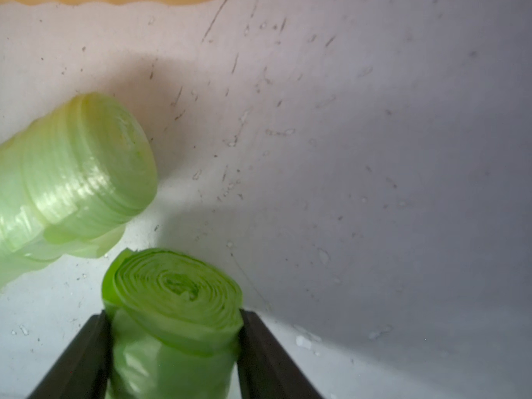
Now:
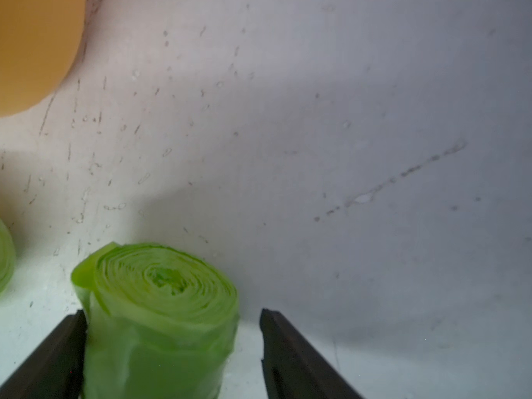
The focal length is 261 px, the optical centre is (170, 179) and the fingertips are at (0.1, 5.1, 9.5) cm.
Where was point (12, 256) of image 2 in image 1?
[155, 171]
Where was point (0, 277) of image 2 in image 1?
[151, 185]
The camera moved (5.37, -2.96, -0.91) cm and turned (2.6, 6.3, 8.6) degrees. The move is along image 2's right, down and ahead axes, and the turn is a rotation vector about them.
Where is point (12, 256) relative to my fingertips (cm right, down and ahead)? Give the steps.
Match in image 1: (155, 171)
Lens distortion: small
With the camera's turn undone = (155, 171) rotated by (-2.6, -6.3, -8.6) degrees = (126, 187)
Parallax in x = 126 − 12 = 114 px
Pixels from centre = 126 − 170 = -44 px
Depth = (focal length × move right − pixels from centre × move ahead) ÷ parallax = (261 × 5.37 − (-44) × (-0.91)) ÷ 114 = (1401.57 − 40.04) ÷ 114 = 1361.53 ÷ 114 = 11.9 cm
Right of the camera ≈ -7.2 cm
Down from the camera ≈ 3.3 cm
From the fingertips = (right, down, depth) − fingertips = (-7.2, 3.3, 11.9) − (0.1, 5.1, 9.5) = (-7.3, -1.8, 2.4) cm
Between the fingers? no
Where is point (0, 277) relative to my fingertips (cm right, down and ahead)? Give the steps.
Match in image 1: (151, 185)
Lens distortion: small
With the camera's turn undone = (151, 185) rotated by (-2.6, -6.3, -8.6) degrees = (124, 202)
Parallax in x = 124 − 0 = 124 px
Pixels from centre = 124 − 170 = -46 px
Depth = (focal length × move right − pixels from centre × move ahead) ÷ parallax = (261 × 5.37 − (-46) × (-0.91)) ÷ 124 = (1401.57 − 41.86) ÷ 124 = 1359.71 ÷ 124 = 11.0 cm
Right of the camera ≈ -7.2 cm
Down from the camera ≈ 3.9 cm
From the fingertips = (right, down, depth) − fingertips = (-7.2, 3.9, 11.0) − (0.1, 5.1, 9.5) = (-7.3, -1.2, 1.5) cm
Between the fingers? no
